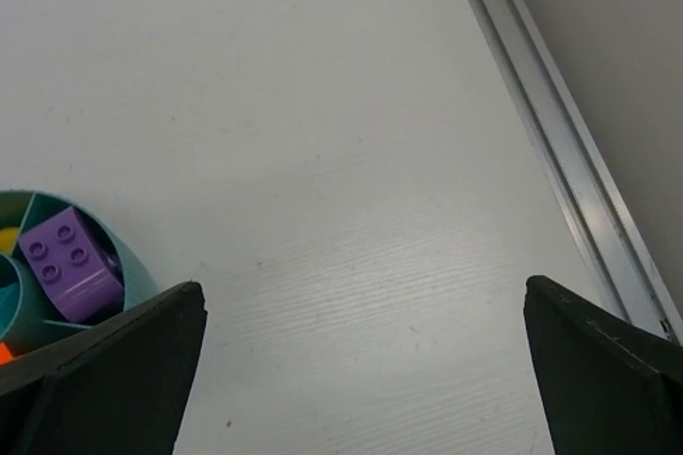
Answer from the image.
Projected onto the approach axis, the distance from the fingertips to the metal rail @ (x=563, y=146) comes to 0.28 m.
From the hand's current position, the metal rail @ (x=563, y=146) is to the right.
